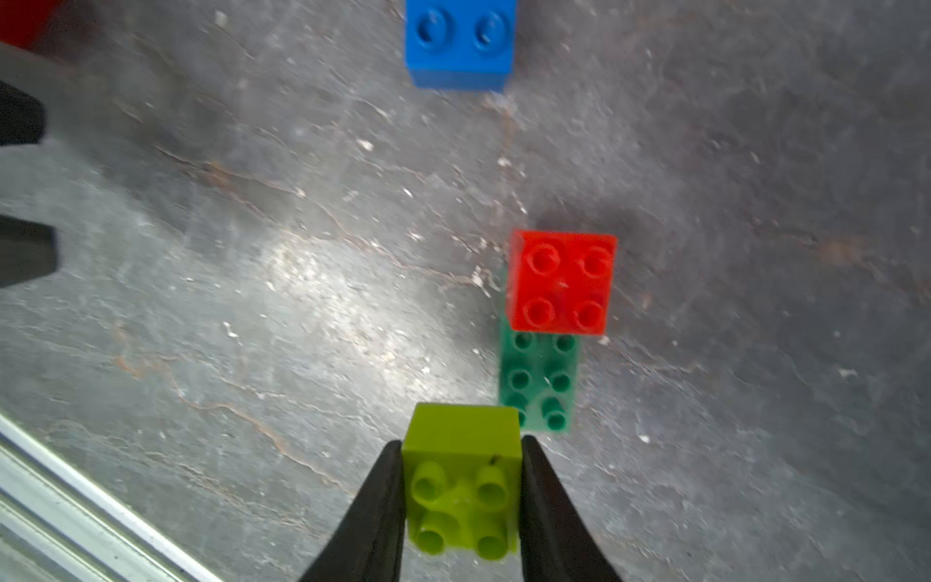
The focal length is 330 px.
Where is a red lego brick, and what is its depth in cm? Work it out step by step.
Pixel: (560, 267)
Endpoints: (557, 333), (563, 233)
Size in pixels = √((563 - 557)² + (333 - 233)²) = 100 px
True size ≈ 3.1 cm
Depth = focal length × true size / size in pixels = 330 × 3.1 / 100 = 10.2 cm
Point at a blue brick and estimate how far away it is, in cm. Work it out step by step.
Pixel: (460, 33)
Endpoints: (405, 43), (513, 45)
Size in pixels = √((513 - 405)² + (45 - 43)²) = 108 px
True size ≈ 3.1 cm
Depth = focal length × true size / size in pixels = 330 × 3.1 / 108 = 9.5 cm
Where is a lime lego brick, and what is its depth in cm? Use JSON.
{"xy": [463, 457], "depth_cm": 8.3}
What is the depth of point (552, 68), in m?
0.13
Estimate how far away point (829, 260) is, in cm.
14.1
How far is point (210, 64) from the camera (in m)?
0.13
